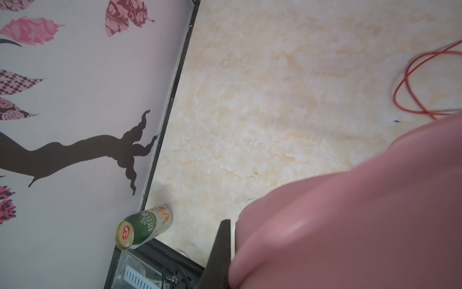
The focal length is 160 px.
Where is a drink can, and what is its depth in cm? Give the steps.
Position in the image: (145, 227)
Edges: (135, 213), (151, 240)
Size in the image = √((151 − 135)² + (240 − 213)²) = 31 px
Real size ≈ 6.6 cm
Distance = focal length × real size / size in the image = 160 × 6.6 / 31 = 34.1 cm
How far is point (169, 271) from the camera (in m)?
0.417
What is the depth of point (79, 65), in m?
0.328
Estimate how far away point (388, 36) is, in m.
0.335
